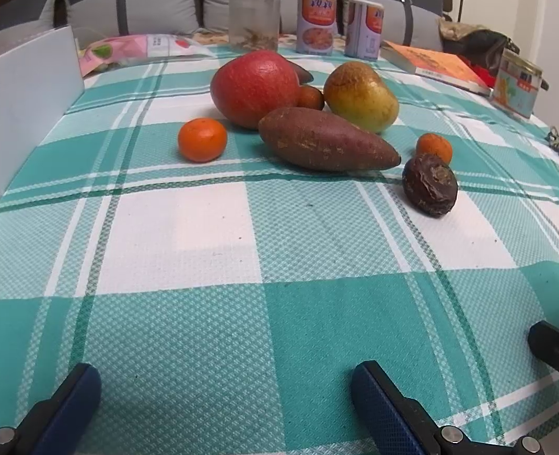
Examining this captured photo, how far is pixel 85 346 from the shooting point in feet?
0.345

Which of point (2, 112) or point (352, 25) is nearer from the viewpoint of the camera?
point (2, 112)

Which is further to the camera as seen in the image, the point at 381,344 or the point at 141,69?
the point at 141,69

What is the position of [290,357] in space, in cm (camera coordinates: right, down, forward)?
(0.5, 4.8, 11.3)

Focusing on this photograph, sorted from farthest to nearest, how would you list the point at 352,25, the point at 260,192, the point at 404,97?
the point at 352,25 → the point at 404,97 → the point at 260,192

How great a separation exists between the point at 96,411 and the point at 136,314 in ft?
0.146

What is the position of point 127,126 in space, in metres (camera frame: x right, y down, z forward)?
(-0.127, -0.092, 0.250)

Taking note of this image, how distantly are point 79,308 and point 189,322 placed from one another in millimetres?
51

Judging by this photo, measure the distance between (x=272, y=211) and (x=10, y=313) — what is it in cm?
14.6

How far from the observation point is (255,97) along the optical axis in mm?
217

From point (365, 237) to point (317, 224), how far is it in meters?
0.027

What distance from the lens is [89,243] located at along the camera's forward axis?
0.146m

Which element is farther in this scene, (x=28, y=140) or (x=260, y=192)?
(x=28, y=140)

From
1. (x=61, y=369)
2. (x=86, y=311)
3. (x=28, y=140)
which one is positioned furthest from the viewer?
(x=28, y=140)

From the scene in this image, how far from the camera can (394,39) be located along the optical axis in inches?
47.31

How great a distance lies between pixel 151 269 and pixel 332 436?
0.105m

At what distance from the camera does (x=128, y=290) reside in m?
0.128

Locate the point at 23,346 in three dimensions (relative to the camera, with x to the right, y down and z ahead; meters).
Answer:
(-0.109, 0.048, 0.099)

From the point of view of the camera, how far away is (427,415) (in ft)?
0.244

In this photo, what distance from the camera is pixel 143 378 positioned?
10.0 cm

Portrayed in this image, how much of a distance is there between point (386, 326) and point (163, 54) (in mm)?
482

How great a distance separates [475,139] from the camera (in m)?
0.317

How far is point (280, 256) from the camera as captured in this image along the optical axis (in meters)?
0.151
